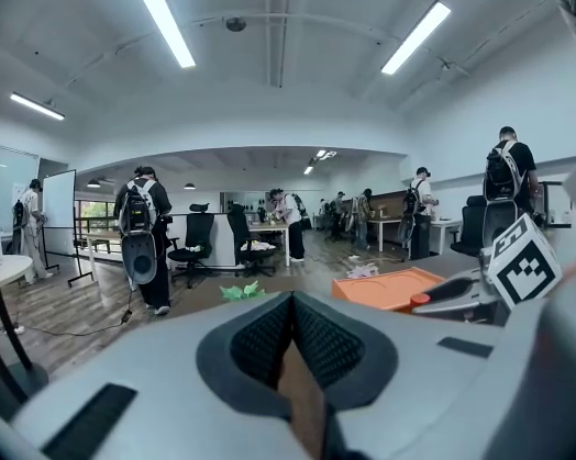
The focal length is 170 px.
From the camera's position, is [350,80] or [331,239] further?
[331,239]

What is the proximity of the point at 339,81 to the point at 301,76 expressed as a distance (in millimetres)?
721

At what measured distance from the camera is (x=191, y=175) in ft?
15.529

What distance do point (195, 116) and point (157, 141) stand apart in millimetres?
861

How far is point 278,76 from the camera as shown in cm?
216.1

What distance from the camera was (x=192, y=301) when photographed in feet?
1.431

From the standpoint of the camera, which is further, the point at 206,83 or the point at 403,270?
the point at 206,83

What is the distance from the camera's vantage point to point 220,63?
72.05 inches

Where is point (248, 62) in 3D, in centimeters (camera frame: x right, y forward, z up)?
(-66.2, 188.3, 271.8)

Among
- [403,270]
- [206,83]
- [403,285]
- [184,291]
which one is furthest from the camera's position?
[206,83]

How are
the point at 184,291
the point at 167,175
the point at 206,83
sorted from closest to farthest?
the point at 184,291
the point at 206,83
the point at 167,175

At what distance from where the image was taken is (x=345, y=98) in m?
2.540

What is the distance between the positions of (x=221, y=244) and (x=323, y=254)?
224.1 centimetres

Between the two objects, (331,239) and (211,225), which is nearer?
(211,225)

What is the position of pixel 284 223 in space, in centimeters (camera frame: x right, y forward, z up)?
(-7.7, 328.9, 12.9)

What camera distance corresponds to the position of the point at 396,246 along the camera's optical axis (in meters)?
3.916

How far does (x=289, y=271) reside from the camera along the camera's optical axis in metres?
2.783

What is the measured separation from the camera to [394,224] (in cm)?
394.8

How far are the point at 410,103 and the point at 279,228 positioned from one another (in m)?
3.623

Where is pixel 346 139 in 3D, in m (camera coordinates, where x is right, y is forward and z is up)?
(1.079, 2.660, 1.633)

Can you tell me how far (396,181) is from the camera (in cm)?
351.2

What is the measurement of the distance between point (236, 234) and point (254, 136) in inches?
66.01

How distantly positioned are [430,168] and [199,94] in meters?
4.664
